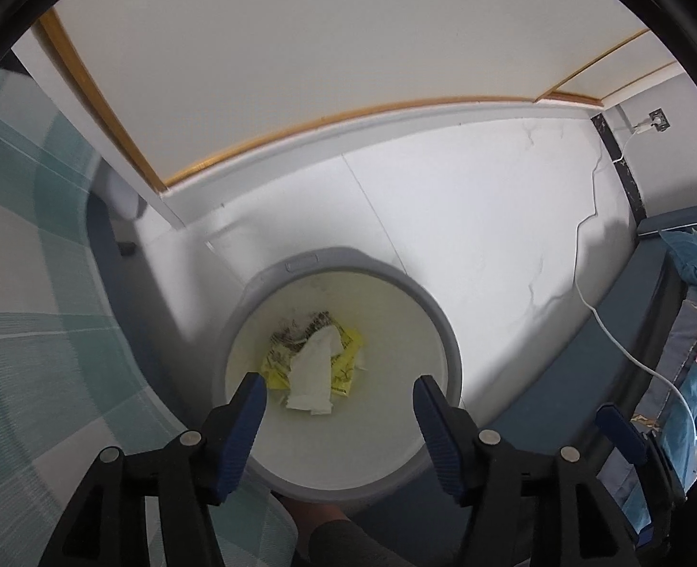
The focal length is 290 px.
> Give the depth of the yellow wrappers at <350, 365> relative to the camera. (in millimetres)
About 409 millimetres from the camera.
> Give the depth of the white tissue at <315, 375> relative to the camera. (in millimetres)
About 389 millimetres from the camera.
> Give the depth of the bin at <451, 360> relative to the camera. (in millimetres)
About 238 millimetres from the camera.
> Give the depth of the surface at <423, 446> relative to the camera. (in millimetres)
About 219 millimetres from the camera.
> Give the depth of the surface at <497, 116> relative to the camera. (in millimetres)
About 573 millimetres from the camera.
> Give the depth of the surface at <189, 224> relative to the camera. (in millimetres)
About 410 millimetres from the camera.
